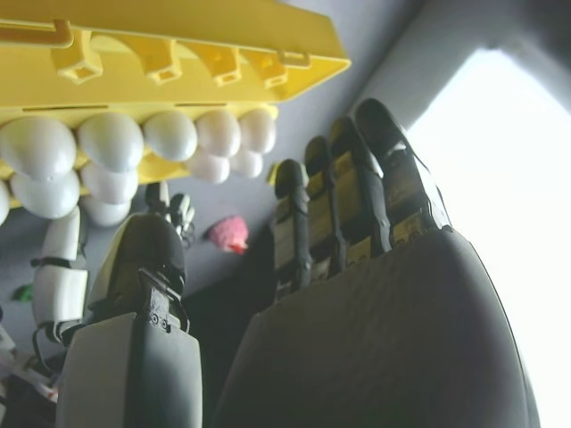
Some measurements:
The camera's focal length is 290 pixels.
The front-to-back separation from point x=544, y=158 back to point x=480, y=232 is 3 inches.
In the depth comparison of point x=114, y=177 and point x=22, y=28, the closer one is point x=22, y=28.
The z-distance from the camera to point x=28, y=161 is 7 inches.
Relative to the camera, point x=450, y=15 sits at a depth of 13 inches.
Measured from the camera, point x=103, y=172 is 9 inches away.
